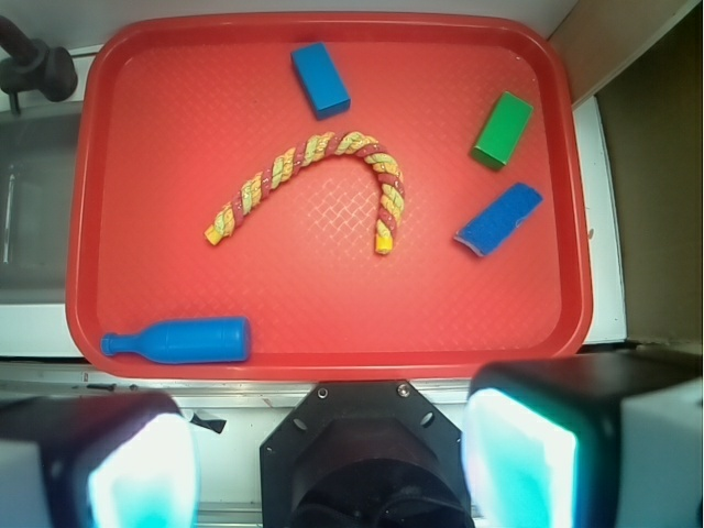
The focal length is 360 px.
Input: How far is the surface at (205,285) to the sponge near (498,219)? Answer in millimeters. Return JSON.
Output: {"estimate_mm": 236}
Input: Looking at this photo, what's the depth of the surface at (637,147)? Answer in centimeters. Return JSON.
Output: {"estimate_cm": 28}
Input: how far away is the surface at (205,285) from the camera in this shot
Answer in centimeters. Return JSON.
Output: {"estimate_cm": 28}
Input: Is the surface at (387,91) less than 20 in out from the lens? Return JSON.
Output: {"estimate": true}
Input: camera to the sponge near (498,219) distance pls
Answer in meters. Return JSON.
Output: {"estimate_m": 0.28}
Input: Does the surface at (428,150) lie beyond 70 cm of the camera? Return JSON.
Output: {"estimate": false}
